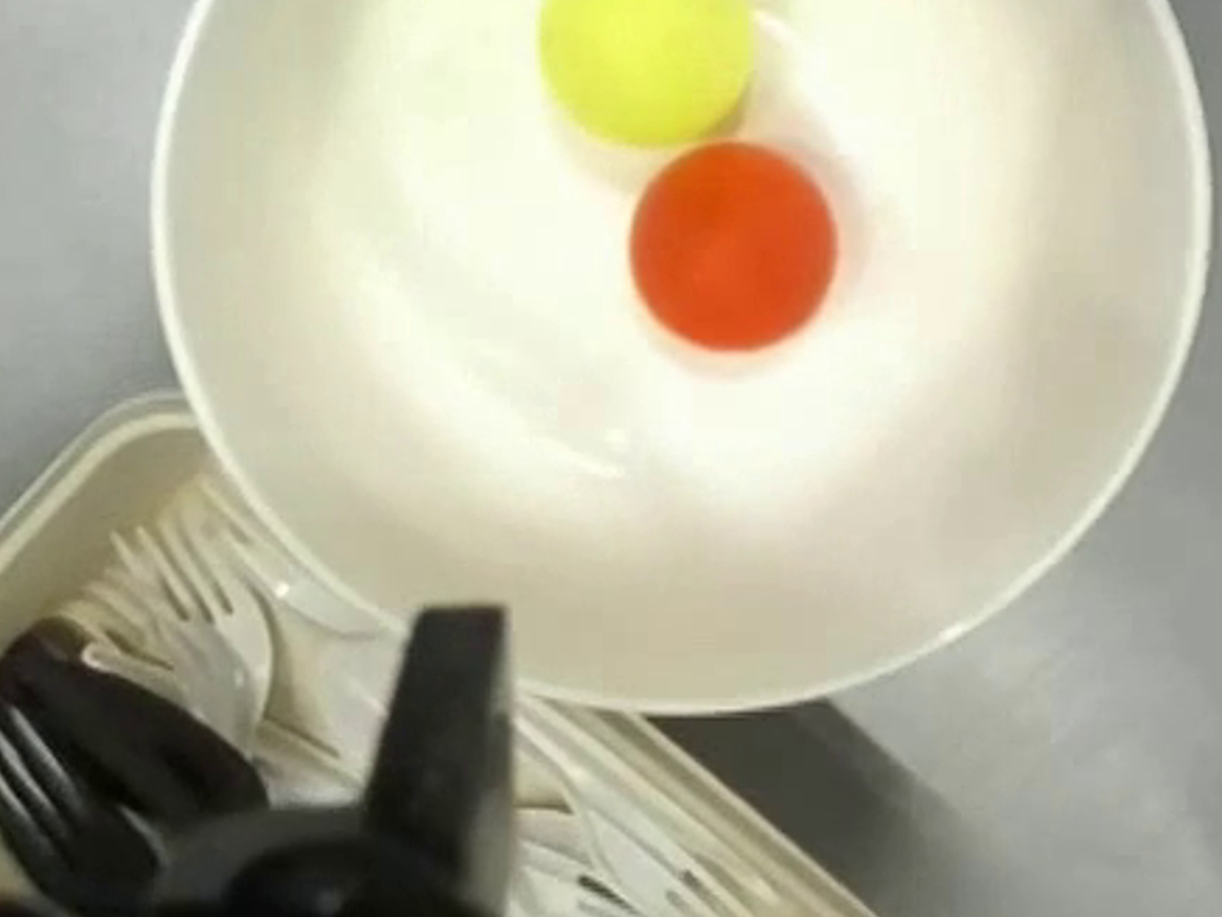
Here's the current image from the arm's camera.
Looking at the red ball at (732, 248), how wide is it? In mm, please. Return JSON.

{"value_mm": 38}

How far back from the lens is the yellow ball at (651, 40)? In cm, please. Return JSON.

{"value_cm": 36.3}

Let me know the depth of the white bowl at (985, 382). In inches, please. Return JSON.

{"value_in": 15.3}

